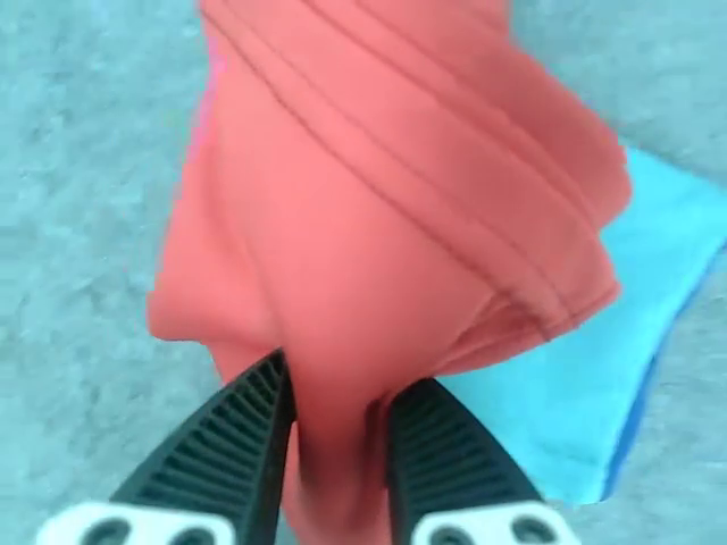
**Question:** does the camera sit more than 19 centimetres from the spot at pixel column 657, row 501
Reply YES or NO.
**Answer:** YES.

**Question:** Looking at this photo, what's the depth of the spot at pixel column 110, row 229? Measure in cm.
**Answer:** 25.4 centimetres.

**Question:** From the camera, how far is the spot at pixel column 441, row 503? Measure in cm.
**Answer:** 8.3 centimetres.

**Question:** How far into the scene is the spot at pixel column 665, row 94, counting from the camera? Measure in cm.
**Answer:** 31.0 centimetres.

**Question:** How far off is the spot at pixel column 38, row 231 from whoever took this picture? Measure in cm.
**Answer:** 24.8 centimetres.

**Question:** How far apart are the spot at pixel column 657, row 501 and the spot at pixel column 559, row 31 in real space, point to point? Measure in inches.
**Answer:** 11.2 inches.

